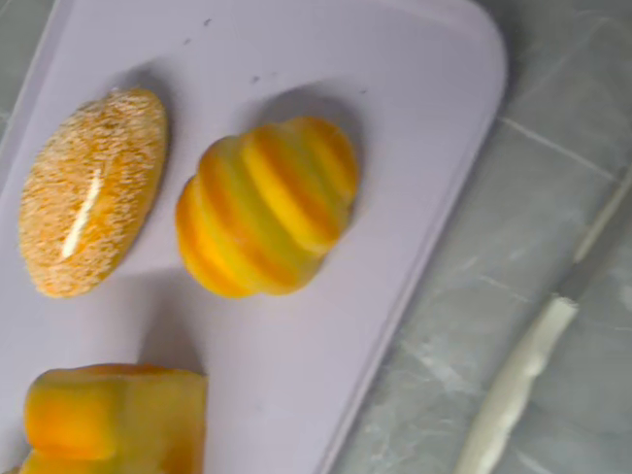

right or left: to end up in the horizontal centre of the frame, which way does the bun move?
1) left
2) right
2
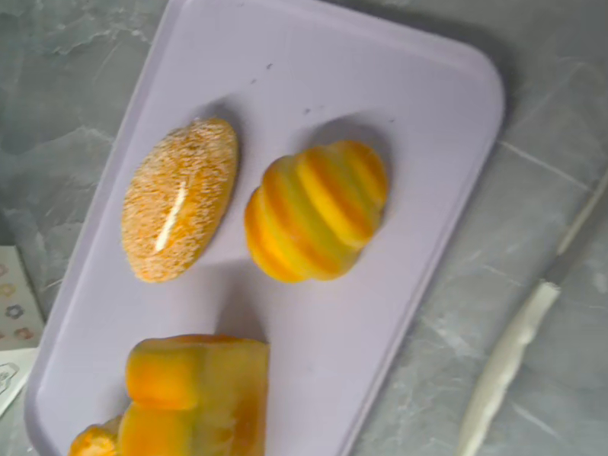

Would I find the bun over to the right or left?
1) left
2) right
1
